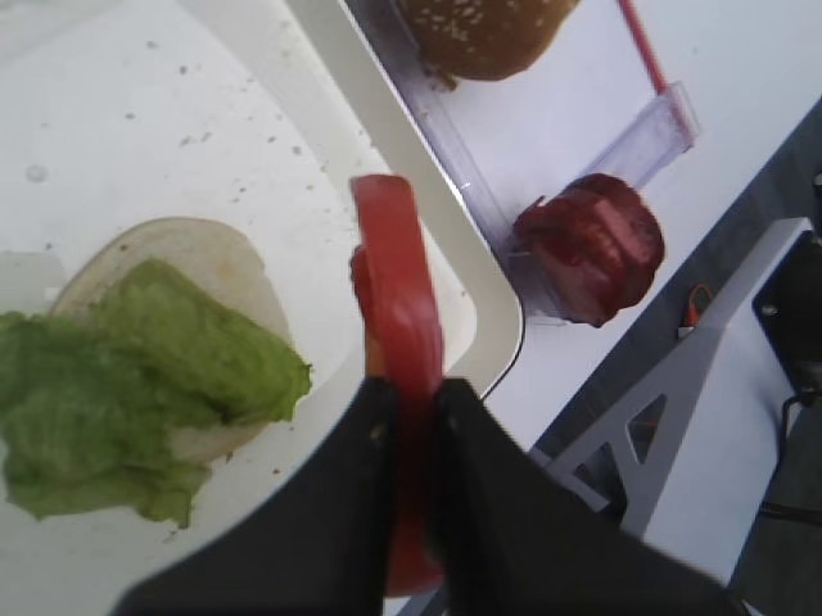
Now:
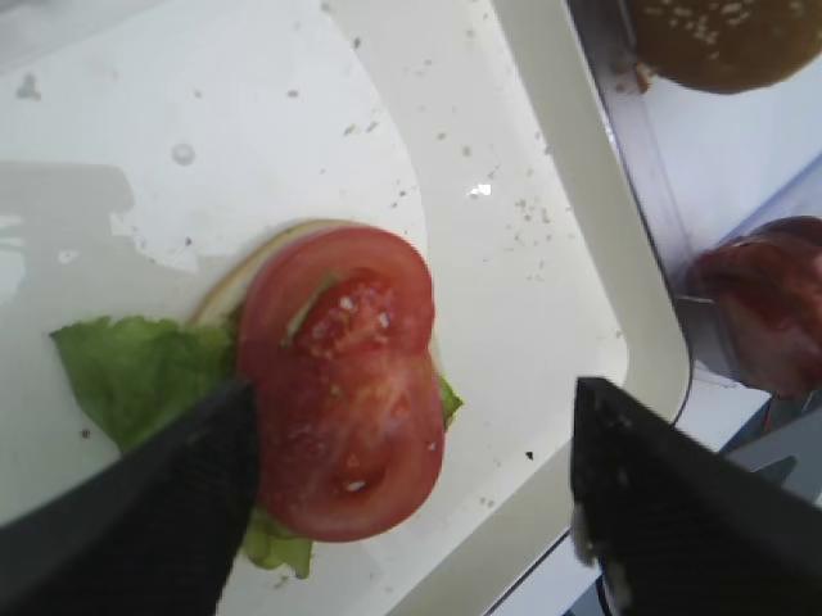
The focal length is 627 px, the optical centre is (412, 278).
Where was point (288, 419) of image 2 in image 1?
[146, 380]
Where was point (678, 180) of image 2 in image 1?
[499, 159]
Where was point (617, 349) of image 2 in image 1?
[466, 307]
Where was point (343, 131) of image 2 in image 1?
[180, 143]
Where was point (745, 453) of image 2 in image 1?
[628, 400]
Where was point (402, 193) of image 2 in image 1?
[242, 189]
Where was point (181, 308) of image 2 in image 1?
[44, 301]
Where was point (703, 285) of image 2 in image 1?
[519, 242]
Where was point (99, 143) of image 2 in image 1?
out of view
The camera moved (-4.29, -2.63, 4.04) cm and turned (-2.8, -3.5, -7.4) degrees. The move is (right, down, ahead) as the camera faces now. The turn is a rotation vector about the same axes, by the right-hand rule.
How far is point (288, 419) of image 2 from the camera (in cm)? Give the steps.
In image 1: (146, 380)
Lens distortion: small
Without the rotation = (146, 380) rotated by (2.8, 3.5, 7.4) degrees = (183, 315)
Shift in x = 183 - 288 = -105 px
Pixels from centre = 183 - 412 = -229 px
Depth = (focal length * move right - pixels from centre * move ahead) / shift = (627 * (-4.29) - (-229) * 4.04) / (-105) = (-2689.83 - (-925.16)) / (-105) = -1764.67 / (-105) = 16.8 cm
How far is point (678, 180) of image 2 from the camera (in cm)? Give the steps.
In image 1: (499, 159)
Lens distortion: small
Without the rotation = (499, 159) rotated by (2.8, 3.5, 7.4) degrees = (556, 141)
Shift in x = 556 - 678 = -122 px
Pixels from centre = 556 - 412 = 144 px
Depth = (focal length * move right - pixels from centre * move ahead) / shift = (627 * (-4.29) - 144 * 4.04) / (-122) = (-2689.83 - 581.76) / (-122) = -3271.59 / (-122) = 26.8 cm
